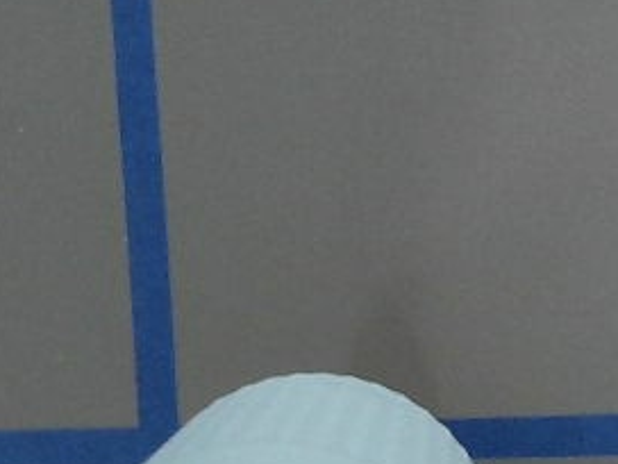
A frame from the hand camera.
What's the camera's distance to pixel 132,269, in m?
0.261 m
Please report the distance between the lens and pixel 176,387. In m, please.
0.261 m
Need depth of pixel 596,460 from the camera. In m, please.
0.245 m
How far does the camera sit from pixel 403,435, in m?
0.165 m
